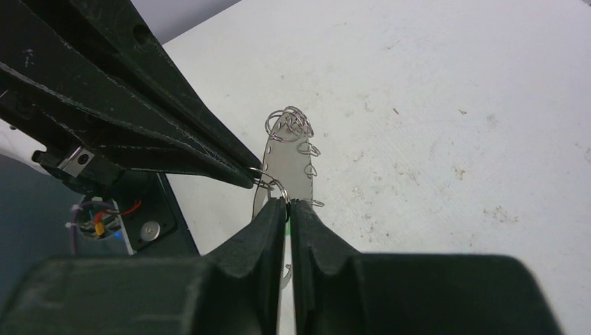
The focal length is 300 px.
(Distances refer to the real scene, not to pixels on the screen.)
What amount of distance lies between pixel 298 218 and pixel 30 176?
60.2 centimetres

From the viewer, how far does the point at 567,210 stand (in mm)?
356

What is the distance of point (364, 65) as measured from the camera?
0.491 meters

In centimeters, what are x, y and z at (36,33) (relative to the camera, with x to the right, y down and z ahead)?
(-8.4, -4.3, 9.7)

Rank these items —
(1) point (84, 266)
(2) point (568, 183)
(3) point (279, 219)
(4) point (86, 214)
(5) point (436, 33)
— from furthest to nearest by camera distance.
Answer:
(5) point (436, 33), (4) point (86, 214), (2) point (568, 183), (3) point (279, 219), (1) point (84, 266)

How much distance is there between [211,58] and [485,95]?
455mm

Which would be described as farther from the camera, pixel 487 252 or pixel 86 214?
pixel 86 214

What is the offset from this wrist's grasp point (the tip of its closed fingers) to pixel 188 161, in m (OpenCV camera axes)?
(-0.049, -0.021, -0.001)

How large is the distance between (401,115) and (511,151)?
148 mm

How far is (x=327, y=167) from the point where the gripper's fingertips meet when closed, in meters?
0.285

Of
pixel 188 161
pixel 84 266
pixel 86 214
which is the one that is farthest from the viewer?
pixel 86 214

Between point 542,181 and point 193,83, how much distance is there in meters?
0.542

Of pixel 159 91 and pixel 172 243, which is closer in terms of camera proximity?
pixel 159 91

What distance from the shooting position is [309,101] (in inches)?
18.88

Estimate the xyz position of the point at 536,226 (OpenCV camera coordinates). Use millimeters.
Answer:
(289, 70, 354)

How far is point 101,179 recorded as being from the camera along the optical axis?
354 mm

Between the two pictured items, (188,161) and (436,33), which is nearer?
(188,161)

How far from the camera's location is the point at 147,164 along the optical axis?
157mm

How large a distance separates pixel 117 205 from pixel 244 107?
24.3 cm

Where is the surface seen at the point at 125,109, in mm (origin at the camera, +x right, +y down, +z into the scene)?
(-66, -23, 118)

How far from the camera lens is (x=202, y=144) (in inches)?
5.38

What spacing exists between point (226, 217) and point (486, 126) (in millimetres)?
383

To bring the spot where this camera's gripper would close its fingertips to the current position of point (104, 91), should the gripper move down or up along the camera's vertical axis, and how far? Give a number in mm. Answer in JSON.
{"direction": "up", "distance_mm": 47}

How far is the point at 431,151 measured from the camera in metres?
0.413

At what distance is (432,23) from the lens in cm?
50.4

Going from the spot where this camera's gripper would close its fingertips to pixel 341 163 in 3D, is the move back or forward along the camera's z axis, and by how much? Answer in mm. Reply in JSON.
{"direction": "forward", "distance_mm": 279}

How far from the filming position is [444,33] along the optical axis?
492 mm
